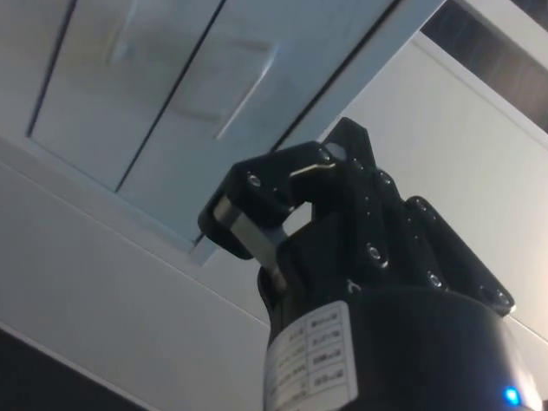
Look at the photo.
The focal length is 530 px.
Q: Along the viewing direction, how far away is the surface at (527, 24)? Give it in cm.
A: 156.2 centimetres
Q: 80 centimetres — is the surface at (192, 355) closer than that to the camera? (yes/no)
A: no
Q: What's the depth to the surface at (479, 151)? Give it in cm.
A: 127.3 centimetres
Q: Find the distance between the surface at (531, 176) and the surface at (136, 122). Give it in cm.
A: 116.5 centimetres
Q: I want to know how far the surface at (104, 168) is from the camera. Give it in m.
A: 0.418 metres
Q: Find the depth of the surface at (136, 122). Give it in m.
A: 0.381 metres
